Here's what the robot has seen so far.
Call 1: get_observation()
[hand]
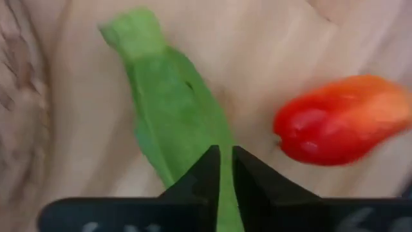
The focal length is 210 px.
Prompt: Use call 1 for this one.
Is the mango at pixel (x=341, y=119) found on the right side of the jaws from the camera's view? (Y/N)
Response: Y

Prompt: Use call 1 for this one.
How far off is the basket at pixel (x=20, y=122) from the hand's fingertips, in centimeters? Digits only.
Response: 14.0

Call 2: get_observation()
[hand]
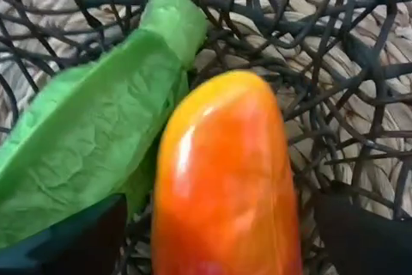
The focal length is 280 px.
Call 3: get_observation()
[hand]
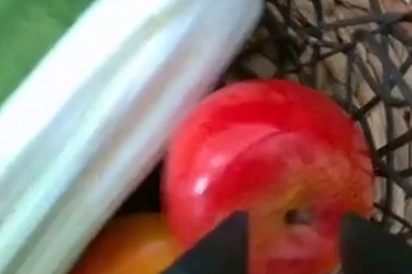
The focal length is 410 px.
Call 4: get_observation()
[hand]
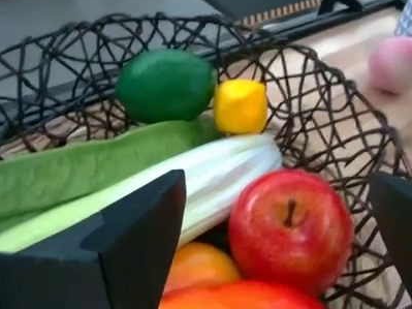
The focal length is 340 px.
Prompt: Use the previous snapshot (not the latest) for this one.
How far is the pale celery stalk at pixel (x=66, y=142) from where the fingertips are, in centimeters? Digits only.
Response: 9.2

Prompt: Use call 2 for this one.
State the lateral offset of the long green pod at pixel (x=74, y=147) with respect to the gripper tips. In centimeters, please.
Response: 5.6 left

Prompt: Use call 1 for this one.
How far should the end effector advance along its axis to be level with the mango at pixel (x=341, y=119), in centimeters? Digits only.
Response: 3.7

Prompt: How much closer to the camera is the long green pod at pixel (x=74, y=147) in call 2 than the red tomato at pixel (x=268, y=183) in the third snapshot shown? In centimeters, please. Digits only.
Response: 4.0

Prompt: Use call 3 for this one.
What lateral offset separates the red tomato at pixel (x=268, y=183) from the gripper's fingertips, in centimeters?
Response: 0.7 left

